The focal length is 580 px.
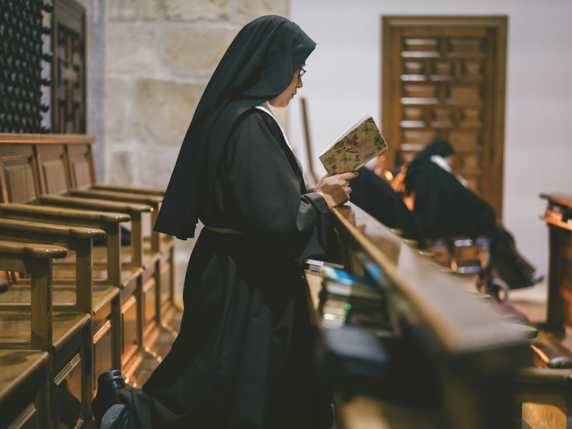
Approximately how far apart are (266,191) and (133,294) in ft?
6.54

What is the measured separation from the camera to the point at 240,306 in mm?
2120

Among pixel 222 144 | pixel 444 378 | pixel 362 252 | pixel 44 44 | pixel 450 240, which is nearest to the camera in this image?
pixel 444 378

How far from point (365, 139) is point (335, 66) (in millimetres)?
5640

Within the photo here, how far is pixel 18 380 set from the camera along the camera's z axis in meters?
1.80

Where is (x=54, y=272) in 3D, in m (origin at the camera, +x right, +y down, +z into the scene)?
(-1.34, 0.34, 3.37)

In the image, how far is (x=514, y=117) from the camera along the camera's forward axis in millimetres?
7652

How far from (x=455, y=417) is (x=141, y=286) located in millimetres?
2871

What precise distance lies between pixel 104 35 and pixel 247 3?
140 centimetres

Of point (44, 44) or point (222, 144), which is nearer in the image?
point (222, 144)

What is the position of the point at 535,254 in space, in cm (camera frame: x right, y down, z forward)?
(328, 53, 765)

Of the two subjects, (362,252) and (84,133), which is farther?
(84,133)

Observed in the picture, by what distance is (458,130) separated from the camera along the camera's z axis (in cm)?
771

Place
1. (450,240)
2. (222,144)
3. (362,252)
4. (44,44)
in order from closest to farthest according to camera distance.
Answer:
(362,252)
(222,144)
(44,44)
(450,240)

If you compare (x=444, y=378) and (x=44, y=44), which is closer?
(x=444, y=378)

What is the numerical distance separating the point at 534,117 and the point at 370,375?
7.22m

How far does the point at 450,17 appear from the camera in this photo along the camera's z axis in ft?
24.6

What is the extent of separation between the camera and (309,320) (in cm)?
228

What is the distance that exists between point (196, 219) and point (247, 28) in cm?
74

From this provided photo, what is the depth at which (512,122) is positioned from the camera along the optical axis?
7659 mm

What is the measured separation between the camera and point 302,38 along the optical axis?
2170 mm

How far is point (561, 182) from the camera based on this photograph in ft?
25.3

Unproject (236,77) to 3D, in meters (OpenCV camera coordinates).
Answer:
(-0.18, -0.51, 2.16)
